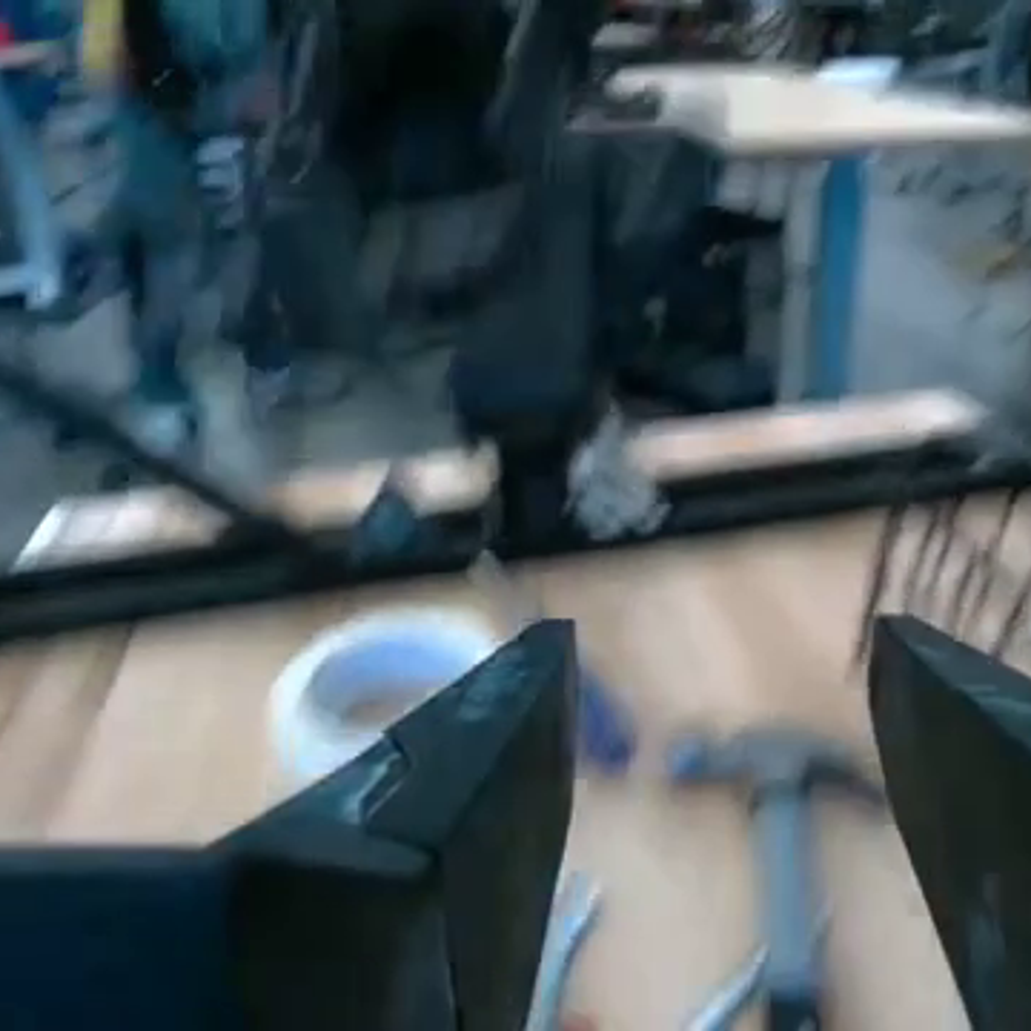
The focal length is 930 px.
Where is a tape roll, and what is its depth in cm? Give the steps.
Pixel: (388, 657)
Endpoints: (272, 744), (451, 611)
Size in pixels = sqrt((451 - 272)^2 + (744 - 611)^2) = 223 px
Actual size ≈ 11.7 cm
Distance = focal length * actual size / size in pixels = 930 * 11.7 / 223 = 48.8 cm
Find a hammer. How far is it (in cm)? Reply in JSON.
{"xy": [783, 760], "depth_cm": 43.0}
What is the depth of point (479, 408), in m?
0.555
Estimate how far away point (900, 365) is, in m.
2.809
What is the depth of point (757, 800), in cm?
41.7
